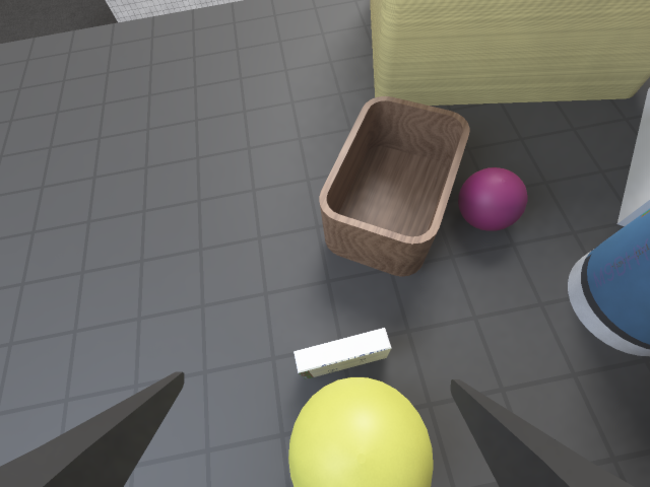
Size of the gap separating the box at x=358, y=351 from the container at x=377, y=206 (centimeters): 4.4
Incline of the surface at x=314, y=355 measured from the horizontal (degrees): 0
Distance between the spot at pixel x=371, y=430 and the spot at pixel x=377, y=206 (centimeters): 15.6
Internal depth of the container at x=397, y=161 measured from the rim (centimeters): 4.5
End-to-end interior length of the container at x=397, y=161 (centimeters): 9.4
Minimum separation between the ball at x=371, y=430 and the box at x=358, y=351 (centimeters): 0.9
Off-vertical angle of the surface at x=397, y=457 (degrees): 66
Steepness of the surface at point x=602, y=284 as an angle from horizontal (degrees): 90
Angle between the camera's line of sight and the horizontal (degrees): 64
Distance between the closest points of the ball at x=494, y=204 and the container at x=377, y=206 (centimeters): 0.7
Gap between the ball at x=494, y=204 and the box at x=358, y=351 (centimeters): 9.5
